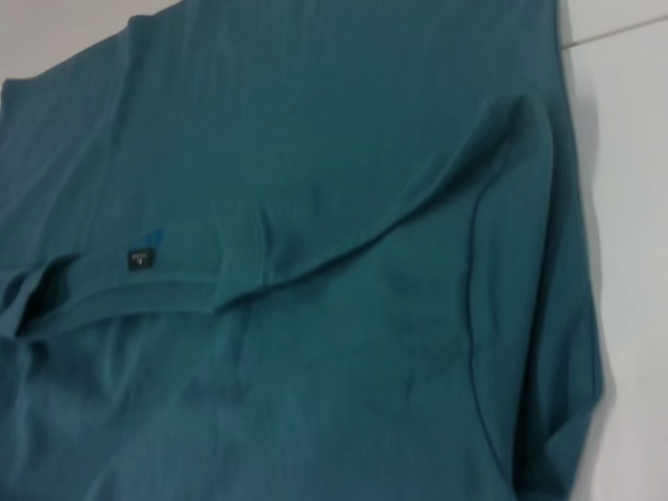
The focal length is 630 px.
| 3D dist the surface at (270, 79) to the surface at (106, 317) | 7.9in |
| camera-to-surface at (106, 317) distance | 16.8in |
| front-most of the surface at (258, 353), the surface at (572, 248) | the surface at (572, 248) |
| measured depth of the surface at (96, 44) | 24.3in |
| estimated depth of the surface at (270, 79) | 17.8in |
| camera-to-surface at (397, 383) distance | 11.6in |
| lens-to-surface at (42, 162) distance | 22.3in |
